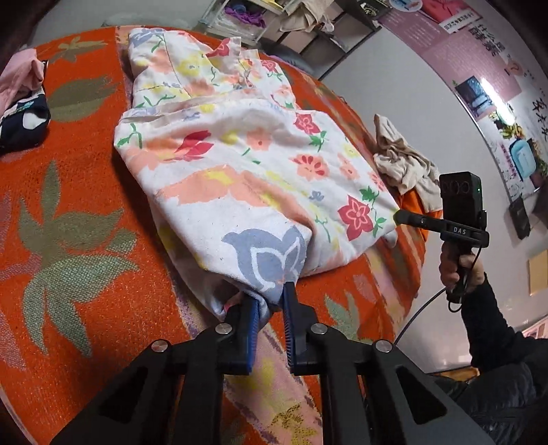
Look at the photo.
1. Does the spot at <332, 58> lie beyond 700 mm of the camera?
Yes
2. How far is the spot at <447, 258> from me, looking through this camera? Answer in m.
It's 0.237 m away.
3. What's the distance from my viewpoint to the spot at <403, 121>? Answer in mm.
The camera is 948 mm from the spot at <403, 121>.
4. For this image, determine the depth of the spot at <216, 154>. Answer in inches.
6.0 in, roughly.
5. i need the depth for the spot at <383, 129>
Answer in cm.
The depth is 50.9 cm.
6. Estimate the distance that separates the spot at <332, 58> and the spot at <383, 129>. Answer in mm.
Roughly 1088 mm in a straight line.
